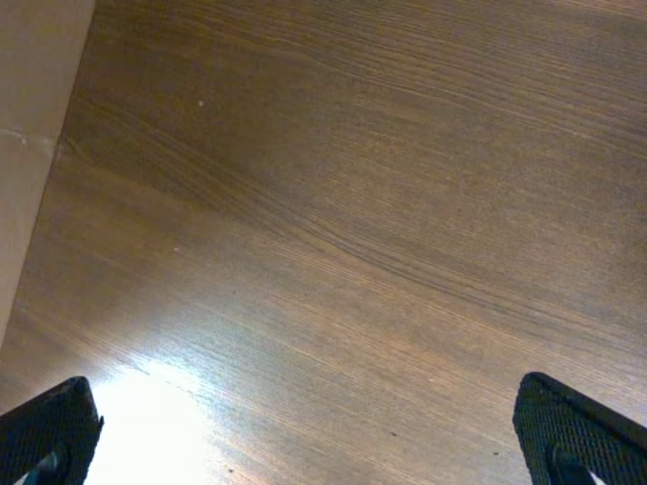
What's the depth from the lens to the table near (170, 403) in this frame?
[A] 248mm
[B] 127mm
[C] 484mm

C

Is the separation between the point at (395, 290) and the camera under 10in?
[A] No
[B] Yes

A

